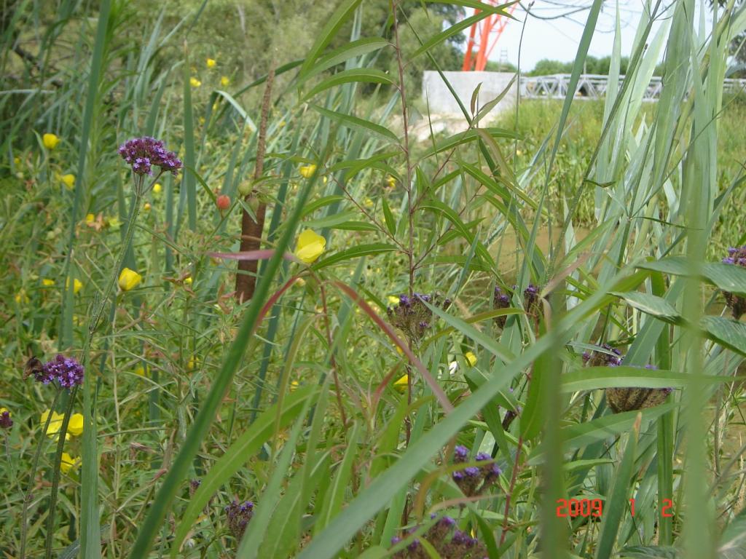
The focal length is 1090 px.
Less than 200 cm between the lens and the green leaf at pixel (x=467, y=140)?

Yes.

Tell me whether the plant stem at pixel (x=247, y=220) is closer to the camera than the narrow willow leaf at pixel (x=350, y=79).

No.

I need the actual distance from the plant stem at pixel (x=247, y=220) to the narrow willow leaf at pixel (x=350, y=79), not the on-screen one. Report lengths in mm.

313 mm.

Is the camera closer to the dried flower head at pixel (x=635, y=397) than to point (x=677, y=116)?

Yes.

